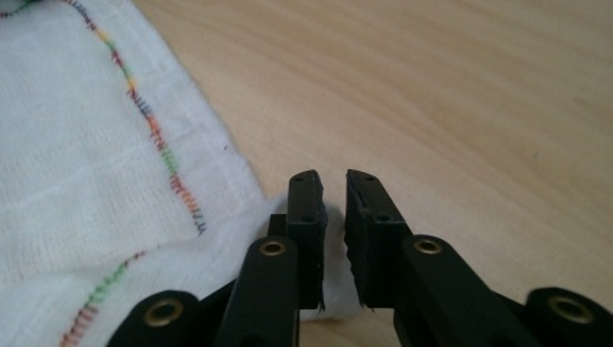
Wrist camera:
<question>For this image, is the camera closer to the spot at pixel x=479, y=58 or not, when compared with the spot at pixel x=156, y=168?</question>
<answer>No</answer>
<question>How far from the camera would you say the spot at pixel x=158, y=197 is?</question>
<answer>136 millimeters</answer>
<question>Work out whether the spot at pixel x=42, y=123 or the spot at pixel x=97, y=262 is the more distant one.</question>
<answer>The spot at pixel x=42, y=123</answer>
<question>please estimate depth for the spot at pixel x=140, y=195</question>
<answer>136 millimeters</answer>
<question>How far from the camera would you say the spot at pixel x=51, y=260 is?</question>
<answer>121 millimeters</answer>
